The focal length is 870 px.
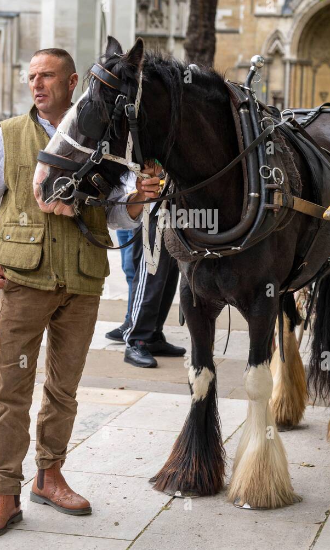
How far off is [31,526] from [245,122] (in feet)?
6.98

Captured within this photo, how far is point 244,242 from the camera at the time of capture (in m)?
4.08

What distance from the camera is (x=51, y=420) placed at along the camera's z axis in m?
4.13

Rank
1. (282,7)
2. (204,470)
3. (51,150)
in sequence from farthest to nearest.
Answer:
(282,7), (204,470), (51,150)

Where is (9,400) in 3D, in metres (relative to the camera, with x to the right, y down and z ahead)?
(-0.70, 0.57, 3.96)

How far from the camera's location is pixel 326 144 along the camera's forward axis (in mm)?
5508

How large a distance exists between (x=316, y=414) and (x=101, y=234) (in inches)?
107

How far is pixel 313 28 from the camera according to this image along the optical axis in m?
41.5

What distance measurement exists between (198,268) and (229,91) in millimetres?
884

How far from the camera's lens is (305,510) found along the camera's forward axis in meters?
4.35

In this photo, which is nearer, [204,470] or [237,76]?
[204,470]

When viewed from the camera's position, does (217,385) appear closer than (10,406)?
No

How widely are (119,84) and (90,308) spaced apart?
109cm

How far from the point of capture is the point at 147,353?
24.0 feet

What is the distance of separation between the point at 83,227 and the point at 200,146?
68 centimetres

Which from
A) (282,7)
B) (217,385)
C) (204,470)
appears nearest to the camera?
(204,470)

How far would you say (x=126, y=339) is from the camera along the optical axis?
7.47 m

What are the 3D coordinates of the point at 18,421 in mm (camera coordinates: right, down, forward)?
(-659, 660, 3968)

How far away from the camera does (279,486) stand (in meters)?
4.37

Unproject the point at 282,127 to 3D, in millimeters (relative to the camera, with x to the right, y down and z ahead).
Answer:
(642, -811, 4741)

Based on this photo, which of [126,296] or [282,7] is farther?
[282,7]

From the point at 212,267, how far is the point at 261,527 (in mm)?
1252

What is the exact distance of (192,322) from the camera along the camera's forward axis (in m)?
4.50
